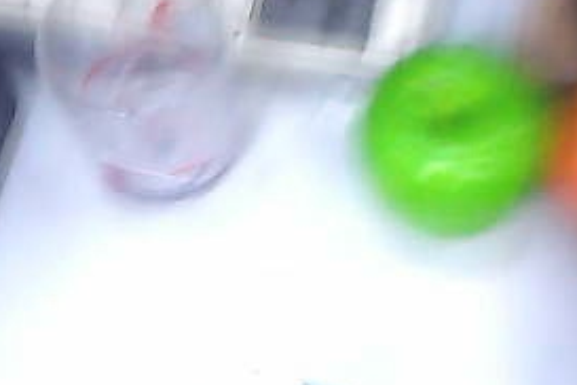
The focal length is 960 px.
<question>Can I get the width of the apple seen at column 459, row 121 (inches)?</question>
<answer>Something like 3.0 in.</answer>
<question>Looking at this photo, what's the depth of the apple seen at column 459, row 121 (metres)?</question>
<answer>Approximately 0.385 m.</answer>
